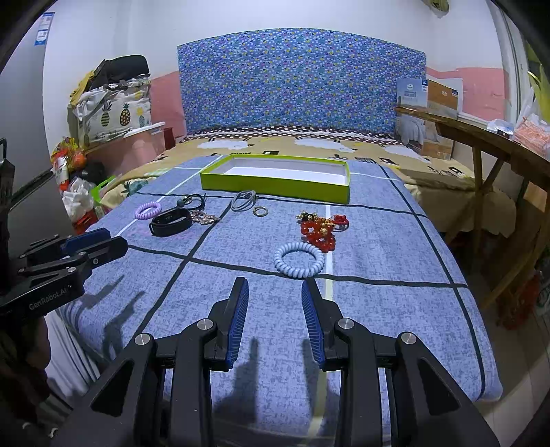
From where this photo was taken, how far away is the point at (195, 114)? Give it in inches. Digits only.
56.6
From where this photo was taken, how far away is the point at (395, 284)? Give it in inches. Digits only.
7.4
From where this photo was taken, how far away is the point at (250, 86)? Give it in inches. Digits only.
51.1
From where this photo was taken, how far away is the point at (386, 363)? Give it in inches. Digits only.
2.4
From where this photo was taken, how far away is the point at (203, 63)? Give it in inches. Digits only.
46.7
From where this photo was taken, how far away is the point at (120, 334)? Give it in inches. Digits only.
5.5
